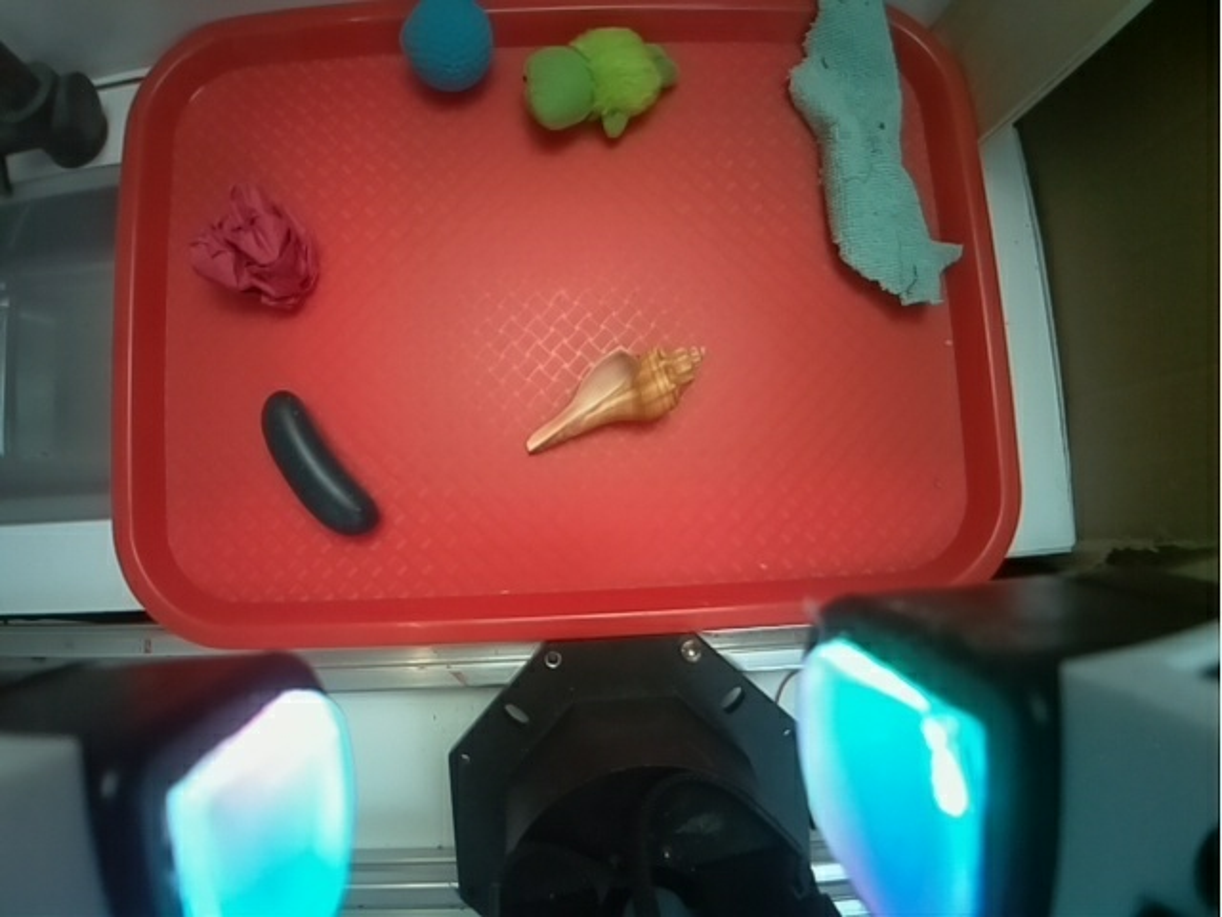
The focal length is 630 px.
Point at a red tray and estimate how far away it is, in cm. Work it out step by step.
Position in the image: (573, 595)
Edges: (116, 331), (996, 303)
Size in pixels = sqrt((996 - 116)**2 + (331 - 303)**2) = 880 px
True size ~ 40.5 cm
Depth = focal length * true size / size in pixels = 630 * 40.5 / 880 = 29.0 cm
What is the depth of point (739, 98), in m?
0.302
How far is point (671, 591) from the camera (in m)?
0.282
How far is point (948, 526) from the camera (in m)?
0.290
